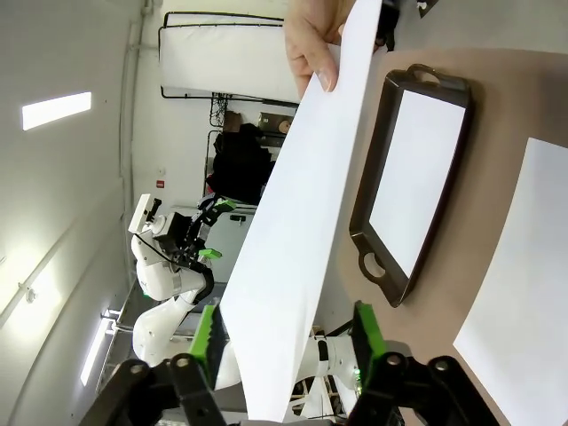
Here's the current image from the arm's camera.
> which one is more distant the spot at (166, 240) or the spot at (74, 210)
A. the spot at (74, 210) B. the spot at (166, 240)
A. the spot at (74, 210)
> Between the spot at (385, 305) and the spot at (162, 323), which is further from where the shot was taken?
A. the spot at (385, 305) B. the spot at (162, 323)
B. the spot at (162, 323)
> Is it the spot at (414, 192) or the spot at (132, 130) that's farther from the camera?
A. the spot at (132, 130) B. the spot at (414, 192)
A. the spot at (132, 130)
> Please tell me the depth of the spot at (92, 344) as seen from the camera.
A. 297.2 centimetres B. 1332.3 centimetres C. 629.3 centimetres D. 140.4 centimetres
A. 297.2 centimetres
> Judging from the image, how far is the spot at (166, 240) from the spot at (74, 210)?
A. 181.9 centimetres B. 268.3 centimetres
B. 268.3 centimetres
> What is the distance between the spot at (132, 130) and the spot at (162, 323), measured point to point?
A. 392.3 centimetres B. 825.2 centimetres
A. 392.3 centimetres
